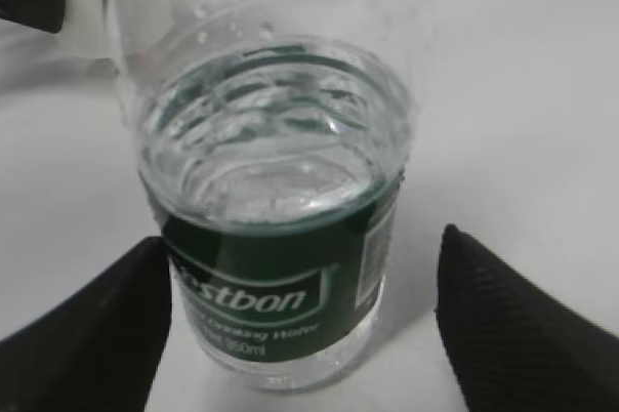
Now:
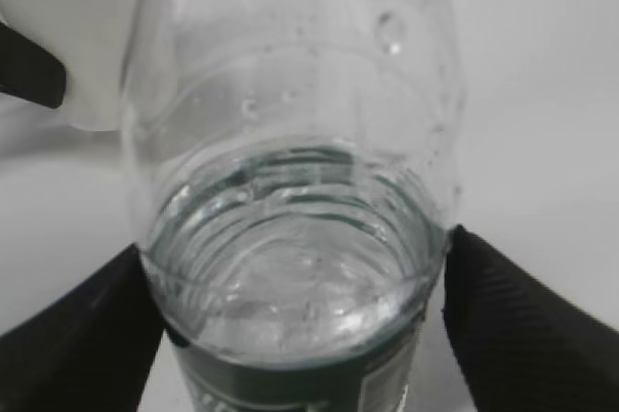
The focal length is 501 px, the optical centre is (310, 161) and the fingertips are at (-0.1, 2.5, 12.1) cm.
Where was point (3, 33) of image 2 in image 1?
out of view
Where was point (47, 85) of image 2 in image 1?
[47, 10]
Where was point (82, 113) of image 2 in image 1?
[82, 39]
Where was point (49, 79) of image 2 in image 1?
[49, 3]
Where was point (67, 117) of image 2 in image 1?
[65, 47]
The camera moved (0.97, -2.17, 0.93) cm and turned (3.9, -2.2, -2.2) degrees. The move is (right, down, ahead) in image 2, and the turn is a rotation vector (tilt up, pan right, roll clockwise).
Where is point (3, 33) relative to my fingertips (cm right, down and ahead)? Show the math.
In image 1: out of view, so can't triangulate
Depth: about 19.5 cm
Right of the camera: about -11.8 cm
Down from the camera: about -4.9 cm
Offset = (right, down, depth) - fingertips = (-11.8, -4.9, 19.5) - (-0.1, 2.5, 12.1) = (-11.7, -7.4, 7.4) cm
Between the fingers? no
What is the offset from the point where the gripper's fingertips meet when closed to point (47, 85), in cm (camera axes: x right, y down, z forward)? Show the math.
In image 1: (47, 10)
Lens distortion: small
Corrected for the turn = (47, 10) rotated by (-3.9, 2.2, 2.2) degrees = (81, 40)
Disparity in y = 40 - 85 = -45 px
Pixels from centre = 40 - 161 = -121 px
Depth = (focal length * move down - pixels from centre * move ahead) / disparity = (501 * (-2.17) - (-121) * 0.93) / (-45) = (-1087.17 - (-112.53)) / (-45) = -974.64 / (-45) = 21.7 cm
Right of the camera = (x - centre x) * depth / focal length = (47 - 310) * 21.7 / 501 = -11.4 cm
Down from the camera = (y - centre y) * depth / focal length = (85 - 161) * 21.7 / 501 = -3.3 cm
Offset = (right, down, depth) - fingertips = (-11.4, -3.3, 21.7) - (-0.1, 2.5, 12.1) = (-11.3, -5.8, 9.6) cm
Between the fingers? no
